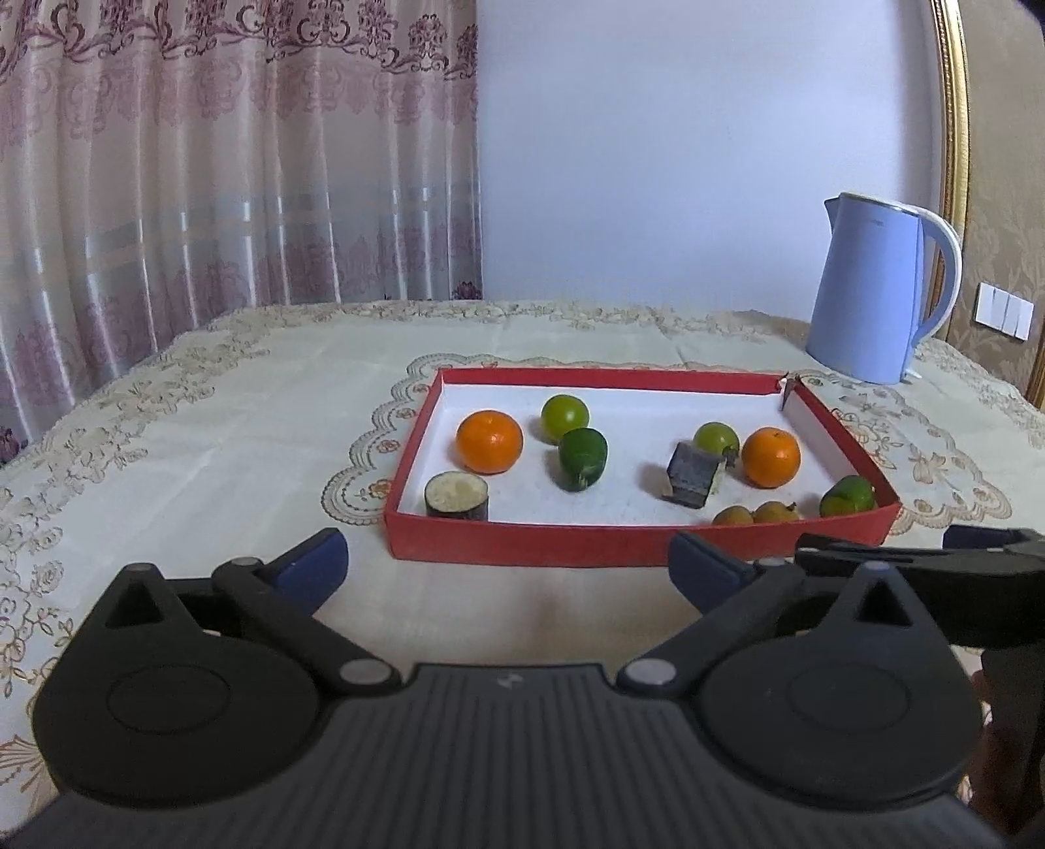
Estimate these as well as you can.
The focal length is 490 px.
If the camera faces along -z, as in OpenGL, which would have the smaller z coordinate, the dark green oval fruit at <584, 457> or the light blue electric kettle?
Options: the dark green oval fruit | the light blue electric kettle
the light blue electric kettle
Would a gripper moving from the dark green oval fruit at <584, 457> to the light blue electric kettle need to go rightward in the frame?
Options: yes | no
yes
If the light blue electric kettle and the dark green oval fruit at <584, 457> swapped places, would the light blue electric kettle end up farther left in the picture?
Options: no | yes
yes
